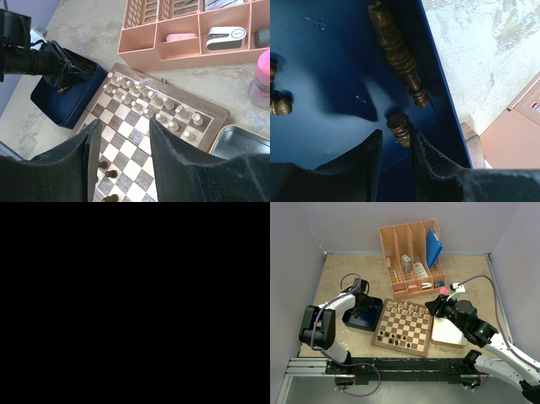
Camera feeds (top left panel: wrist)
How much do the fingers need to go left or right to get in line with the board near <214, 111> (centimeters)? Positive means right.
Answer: 15.8
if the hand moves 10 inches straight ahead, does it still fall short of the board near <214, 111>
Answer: nope
